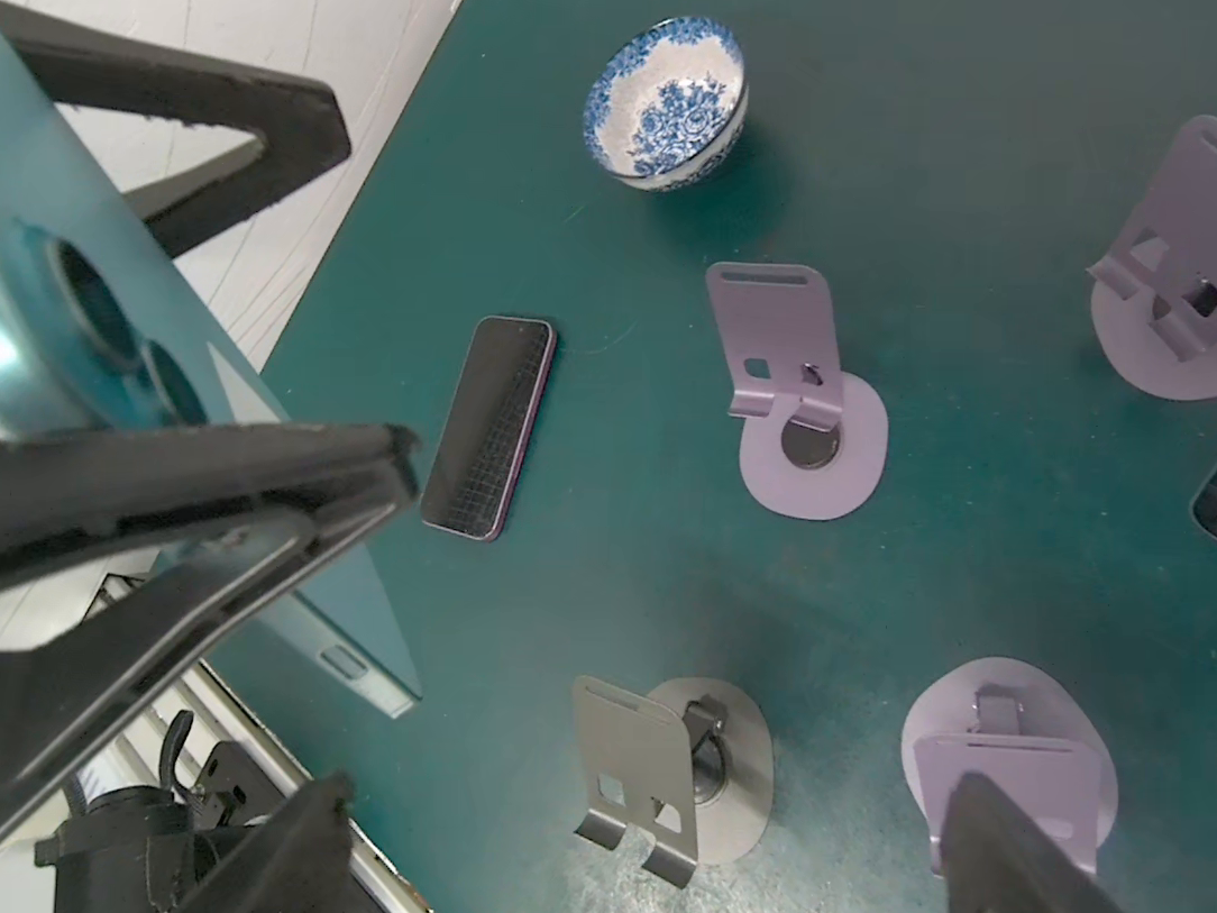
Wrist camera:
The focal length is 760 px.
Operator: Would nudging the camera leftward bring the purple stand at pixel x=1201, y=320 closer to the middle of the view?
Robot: no
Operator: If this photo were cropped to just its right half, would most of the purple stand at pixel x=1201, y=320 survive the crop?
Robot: yes
